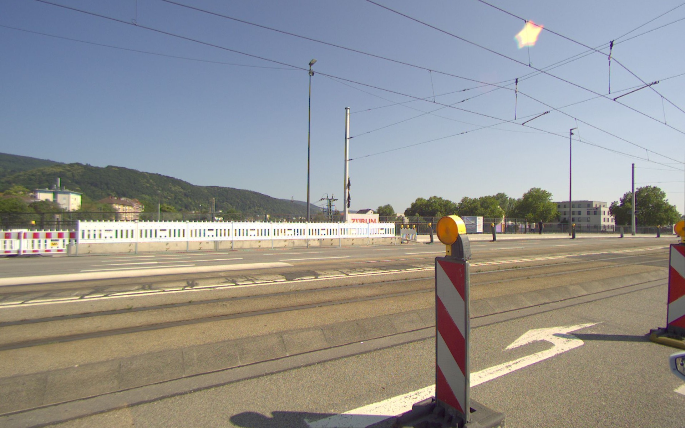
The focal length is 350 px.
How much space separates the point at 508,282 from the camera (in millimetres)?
7091

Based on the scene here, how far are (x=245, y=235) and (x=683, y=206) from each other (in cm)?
7396

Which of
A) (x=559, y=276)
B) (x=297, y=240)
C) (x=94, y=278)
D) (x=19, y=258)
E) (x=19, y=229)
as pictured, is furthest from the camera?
(x=297, y=240)

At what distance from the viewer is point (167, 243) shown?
662 inches

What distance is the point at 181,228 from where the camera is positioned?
17.4m

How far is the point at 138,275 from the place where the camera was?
7.68 m

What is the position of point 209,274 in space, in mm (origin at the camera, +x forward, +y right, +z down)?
(7841, -3030, 1232)

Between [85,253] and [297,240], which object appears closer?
[85,253]

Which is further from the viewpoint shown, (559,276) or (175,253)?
(175,253)

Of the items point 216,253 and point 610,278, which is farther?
point 216,253

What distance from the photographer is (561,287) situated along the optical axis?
689 cm

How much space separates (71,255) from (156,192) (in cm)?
611

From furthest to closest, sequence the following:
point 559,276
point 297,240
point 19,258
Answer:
point 297,240, point 19,258, point 559,276

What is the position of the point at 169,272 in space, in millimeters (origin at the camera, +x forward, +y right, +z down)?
(7951, -3973, 1215)

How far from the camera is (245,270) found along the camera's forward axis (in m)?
8.47

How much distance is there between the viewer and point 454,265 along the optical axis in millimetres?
9400

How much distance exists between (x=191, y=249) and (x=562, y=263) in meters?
15.6

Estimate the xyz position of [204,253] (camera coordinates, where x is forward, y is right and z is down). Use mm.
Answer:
(15164, -6071, 1513)

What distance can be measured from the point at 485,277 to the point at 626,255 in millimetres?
8660

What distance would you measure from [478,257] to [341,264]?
4.70m

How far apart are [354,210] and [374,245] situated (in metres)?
12.4

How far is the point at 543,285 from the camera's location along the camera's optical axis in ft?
22.1

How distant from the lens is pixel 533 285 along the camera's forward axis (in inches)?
267
